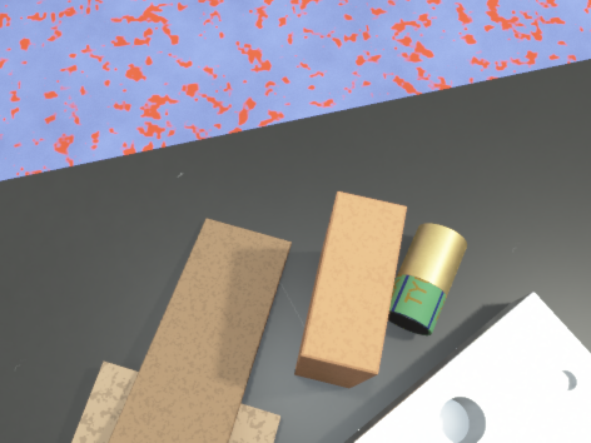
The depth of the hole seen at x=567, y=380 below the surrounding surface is 4 mm.
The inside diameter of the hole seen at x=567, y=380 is 9 mm.
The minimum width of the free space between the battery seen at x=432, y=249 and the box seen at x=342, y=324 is 7 mm.
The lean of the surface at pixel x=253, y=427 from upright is 90 degrees.
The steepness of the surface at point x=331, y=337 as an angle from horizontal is 0 degrees.
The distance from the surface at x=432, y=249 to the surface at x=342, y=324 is 90 mm.
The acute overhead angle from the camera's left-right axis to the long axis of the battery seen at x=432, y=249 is 64 degrees.
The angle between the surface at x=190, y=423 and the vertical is 76 degrees.
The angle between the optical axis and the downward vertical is 20 degrees.
